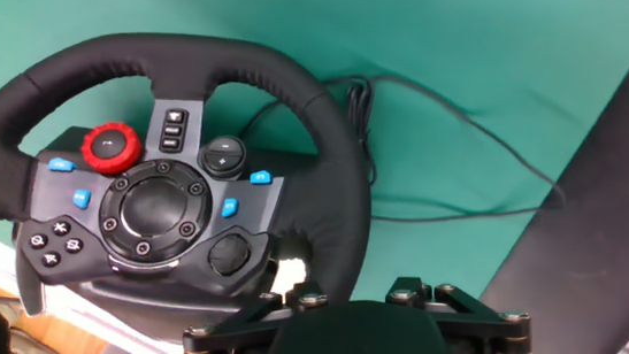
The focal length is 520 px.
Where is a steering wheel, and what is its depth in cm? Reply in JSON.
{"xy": [131, 210], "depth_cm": 33.1}
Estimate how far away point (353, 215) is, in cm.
32.4
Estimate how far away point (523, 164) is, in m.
0.48
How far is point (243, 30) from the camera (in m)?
0.46
